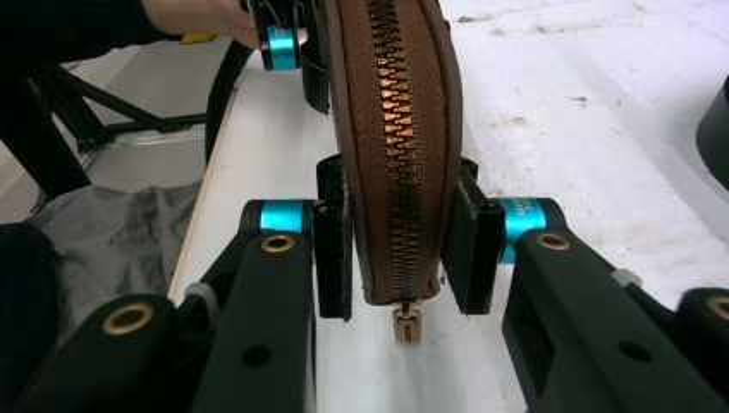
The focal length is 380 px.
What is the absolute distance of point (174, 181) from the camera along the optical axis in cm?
134.3

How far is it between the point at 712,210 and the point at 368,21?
20.1 centimetres

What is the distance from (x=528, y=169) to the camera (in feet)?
0.71

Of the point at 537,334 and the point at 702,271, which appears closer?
the point at 537,334

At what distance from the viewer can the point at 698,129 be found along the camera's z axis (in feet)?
0.71

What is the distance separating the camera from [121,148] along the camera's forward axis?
1532 mm

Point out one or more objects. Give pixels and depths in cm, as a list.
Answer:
- pouch [391,129]: 8.8 cm

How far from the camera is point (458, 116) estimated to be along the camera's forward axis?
9.0cm

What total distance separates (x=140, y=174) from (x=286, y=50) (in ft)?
4.89

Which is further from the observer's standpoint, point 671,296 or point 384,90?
point 671,296

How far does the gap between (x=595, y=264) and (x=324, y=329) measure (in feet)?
0.40

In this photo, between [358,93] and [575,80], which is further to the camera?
[575,80]

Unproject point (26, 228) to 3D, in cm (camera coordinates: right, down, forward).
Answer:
(-27.9, 1.8, 30.6)

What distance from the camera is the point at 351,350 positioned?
6.20 inches

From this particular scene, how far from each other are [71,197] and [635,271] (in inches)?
17.06

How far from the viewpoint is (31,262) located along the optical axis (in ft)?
0.93

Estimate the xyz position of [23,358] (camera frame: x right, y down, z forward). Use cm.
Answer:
(-22.5, 10.1, 24.6)

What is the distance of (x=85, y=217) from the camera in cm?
32.7
